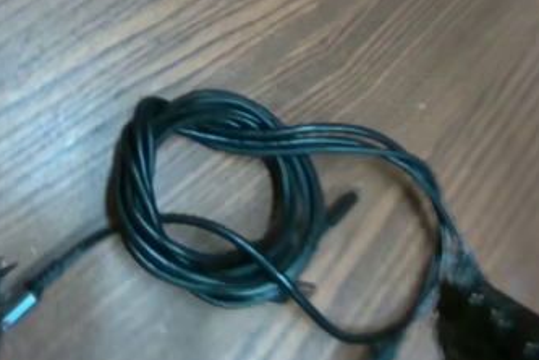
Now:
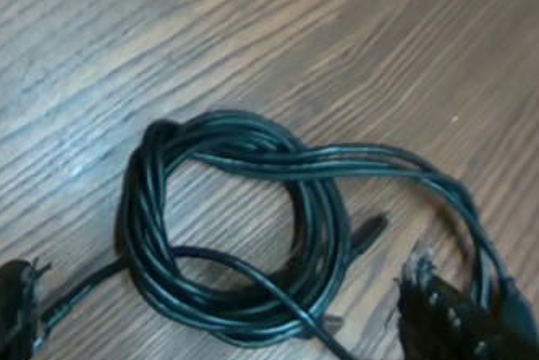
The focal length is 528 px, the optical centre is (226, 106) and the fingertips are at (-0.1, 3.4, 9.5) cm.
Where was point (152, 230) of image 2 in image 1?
[143, 198]
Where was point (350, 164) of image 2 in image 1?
[325, 142]
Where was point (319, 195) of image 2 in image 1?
[296, 170]
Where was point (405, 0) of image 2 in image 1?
out of view
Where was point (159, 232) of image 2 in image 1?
[149, 200]
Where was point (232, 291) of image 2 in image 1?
[216, 254]
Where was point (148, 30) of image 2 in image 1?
[139, 13]
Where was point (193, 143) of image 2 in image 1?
[180, 119]
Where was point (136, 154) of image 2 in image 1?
[128, 128]
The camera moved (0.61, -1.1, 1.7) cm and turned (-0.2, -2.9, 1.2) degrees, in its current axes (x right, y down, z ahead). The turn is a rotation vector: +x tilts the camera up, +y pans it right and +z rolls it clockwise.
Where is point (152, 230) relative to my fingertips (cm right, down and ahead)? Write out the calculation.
Same point in image 1: (143, 198)
Lens distortion: small
Corrected for the turn = (143, 198) rotated by (0.2, 2.9, -1.2) degrees = (172, 197)
Parallax in y = 197 - 230 = -33 px
Pixels from centre = 197 - 106 = 91 px
Depth = (focal length * move down - pixels from centre * move ahead) / parallax = (528 * (-1.1) - 91 * 1.7) / (-33) = (-580.8 - 154.7) / (-33) = -735.5 / (-33) = 22.3 cm
Right of the camera = (x - centre x) * depth / focal length = (152 - 226) * 22.3 / 528 = -3.1 cm
Down from the camera = (y - centre y) * depth / focal length = (230 - 106) * 22.3 / 528 = 5.2 cm
Offset = (right, down, depth) - fingertips = (-3.1, 5.2, 22.3) - (-0.1, 3.4, 9.5) = (-3.0, 1.8, 12.8) cm
Is that point where the fingertips would close? no
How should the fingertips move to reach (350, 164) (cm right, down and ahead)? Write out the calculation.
Same point in image 1: (325, 142)
Lens distortion: small
Corrected for the turn = (325, 142) rotated by (0.2, 2.9, -1.2) degrees = (354, 138)
Parallax in y = 138 - 164 = -26 px
Pixels from centre = 138 - 106 = 32 px
Depth = (focal length * move down - pixels from centre * move ahead) / parallax = (528 * (-1.1) - 32 * 1.7) / (-26) = (-580.8 - 54.4) / (-26) = -635.2 / (-26) = 24.4 cm
Right of the camera = (x - centre x) * depth / focal length = (350 - 226) * 24.4 / 528 = 5.7 cm
Down from the camera = (y - centre y) * depth / focal length = (164 - 106) * 24.4 / 528 = 2.7 cm
Offset = (right, down, depth) - fingertips = (5.7, 2.7, 24.4) - (-0.1, 3.4, 9.5) = (5.8, -0.7, 14.9) cm
Is that point where the fingertips would close? no
